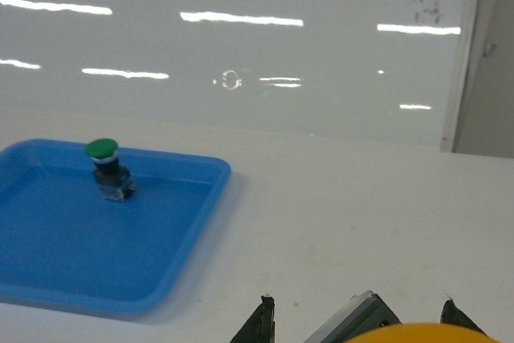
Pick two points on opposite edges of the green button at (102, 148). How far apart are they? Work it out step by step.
True span ≈ 3.7 cm
Edges: (85, 148), (116, 148)
Apparent span = 116 - 85 = 31 px
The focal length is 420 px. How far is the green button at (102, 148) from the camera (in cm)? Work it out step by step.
Depth = focal length * true span / apparent span = 420 * 3.7 / 31 = 50.1 cm
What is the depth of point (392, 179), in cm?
60.7
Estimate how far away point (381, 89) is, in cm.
66.5
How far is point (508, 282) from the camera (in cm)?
47.0
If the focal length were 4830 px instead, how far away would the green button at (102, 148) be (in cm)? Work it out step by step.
Depth = focal length * true span / apparent span = 4830 * 3.7 / 31 = 576.5 cm
